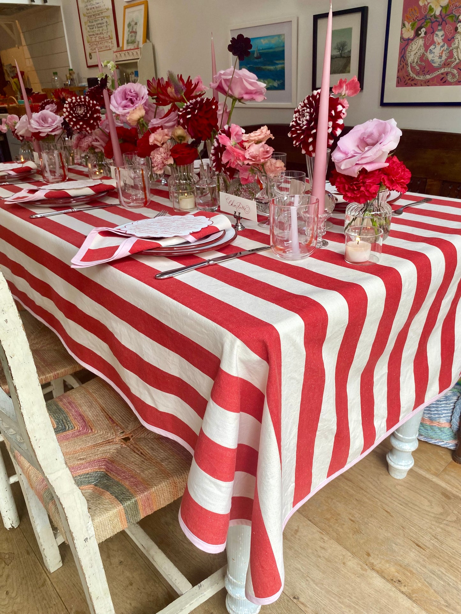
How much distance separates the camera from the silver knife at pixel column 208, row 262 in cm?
roughly 88.0 cm

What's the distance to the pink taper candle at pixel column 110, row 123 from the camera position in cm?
roughly 123.4 cm

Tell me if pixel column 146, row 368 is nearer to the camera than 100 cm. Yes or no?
yes

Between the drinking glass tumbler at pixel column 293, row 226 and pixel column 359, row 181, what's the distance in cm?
roughly 11.6 cm

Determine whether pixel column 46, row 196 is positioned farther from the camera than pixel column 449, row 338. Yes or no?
yes

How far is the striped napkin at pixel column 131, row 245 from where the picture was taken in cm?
roughly 88.8 cm

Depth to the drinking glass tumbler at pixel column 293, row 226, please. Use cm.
roughly 86.8 cm

